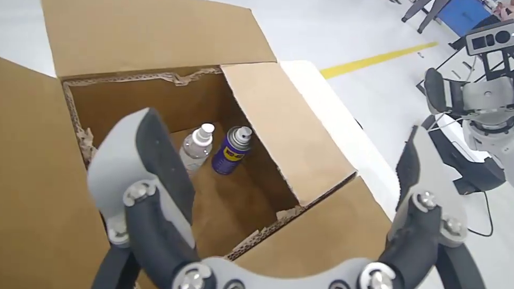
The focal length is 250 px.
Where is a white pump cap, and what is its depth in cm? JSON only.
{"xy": [206, 129], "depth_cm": 32.2}
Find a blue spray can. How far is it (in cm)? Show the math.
Pixel: (232, 153)
Opposite edges: (221, 144), (244, 156)
Span in pixels = sqrt((244 - 221)**2 + (156 - 144)**2) = 26 px
Actual span ~ 4.0 cm
Depth = focal length * actual span / span in pixels = 250 * 4.0 / 26 = 38.5 cm
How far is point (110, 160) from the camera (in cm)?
8.4
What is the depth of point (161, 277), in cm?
6.6
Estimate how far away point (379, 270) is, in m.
0.062
